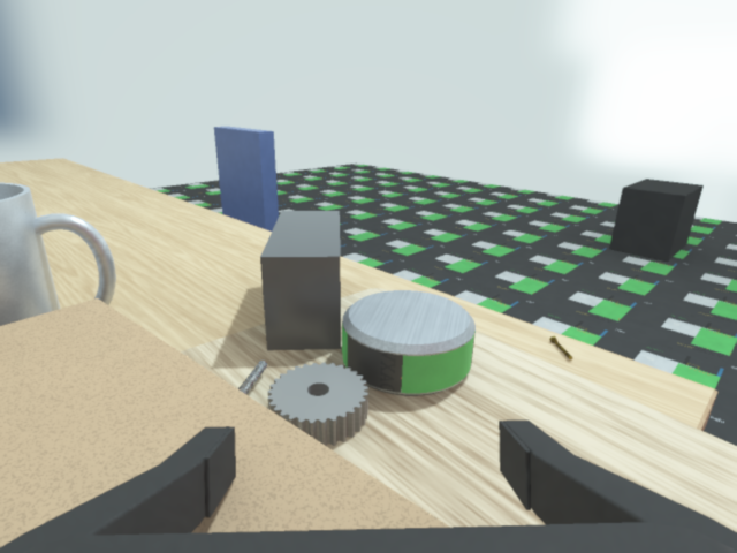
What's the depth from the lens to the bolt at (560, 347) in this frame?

Its depth is about 32.2 cm.

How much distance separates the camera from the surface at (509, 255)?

It's about 280.7 cm away.

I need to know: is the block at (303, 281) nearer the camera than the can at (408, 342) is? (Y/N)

N.

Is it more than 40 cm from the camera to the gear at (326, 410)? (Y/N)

N.

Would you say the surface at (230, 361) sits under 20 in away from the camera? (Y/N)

Y.

